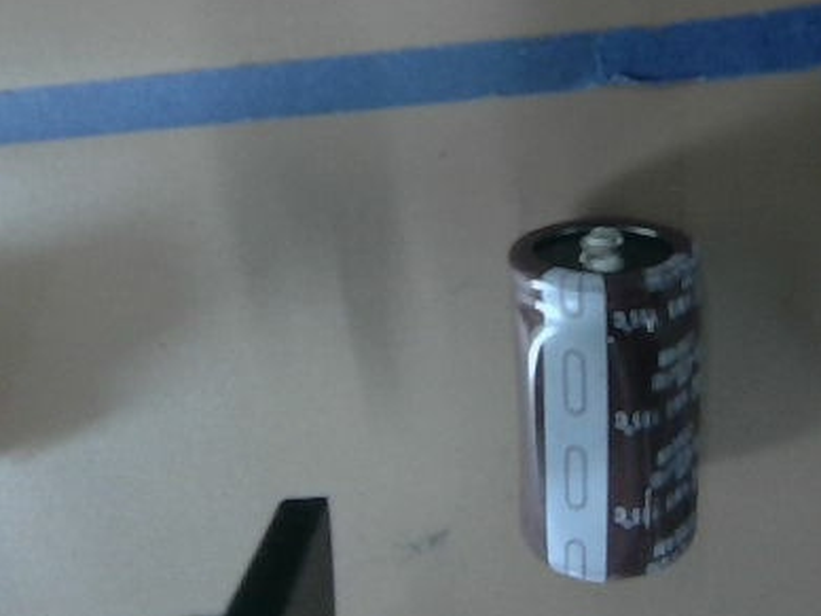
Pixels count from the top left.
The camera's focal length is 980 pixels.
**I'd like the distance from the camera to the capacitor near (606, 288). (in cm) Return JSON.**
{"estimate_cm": 14.1}

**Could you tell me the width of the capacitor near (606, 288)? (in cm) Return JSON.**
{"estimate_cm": 2.8}

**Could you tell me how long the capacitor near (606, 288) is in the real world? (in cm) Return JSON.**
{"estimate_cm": 5.6}

